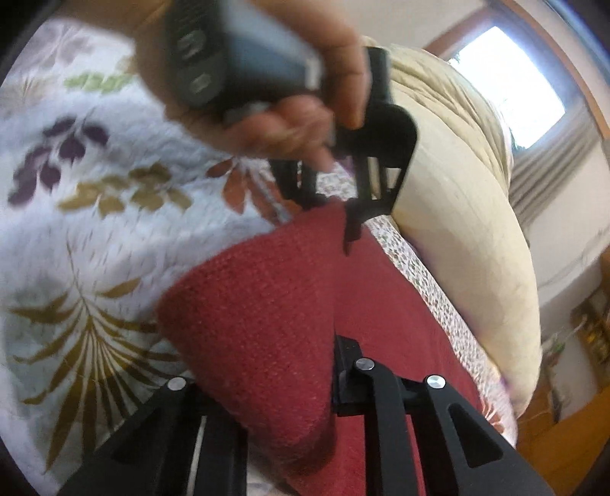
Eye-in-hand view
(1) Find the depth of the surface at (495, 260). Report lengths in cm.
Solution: 40.7cm.
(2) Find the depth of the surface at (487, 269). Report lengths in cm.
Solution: 42.3cm.
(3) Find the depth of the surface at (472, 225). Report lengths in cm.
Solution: 40.4cm.
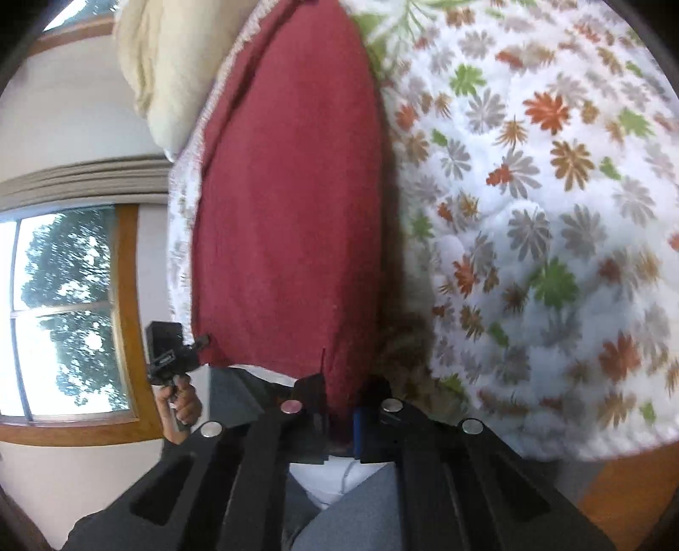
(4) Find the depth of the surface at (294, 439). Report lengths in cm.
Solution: 7.9cm.
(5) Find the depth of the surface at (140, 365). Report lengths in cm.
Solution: 113.9cm.
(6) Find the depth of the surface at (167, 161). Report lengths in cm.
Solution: 120.7cm.
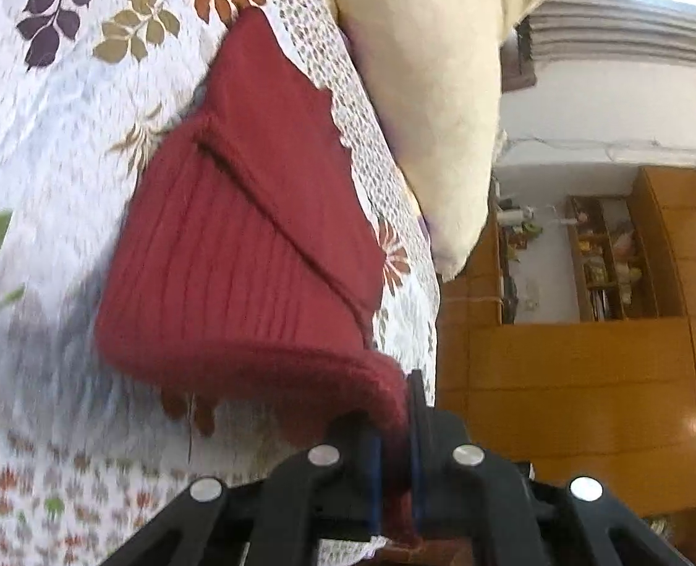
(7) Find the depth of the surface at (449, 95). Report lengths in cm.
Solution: 68.9cm.
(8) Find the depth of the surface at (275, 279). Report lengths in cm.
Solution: 35.3cm.
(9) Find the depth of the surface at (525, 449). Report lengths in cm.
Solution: 168.0cm.
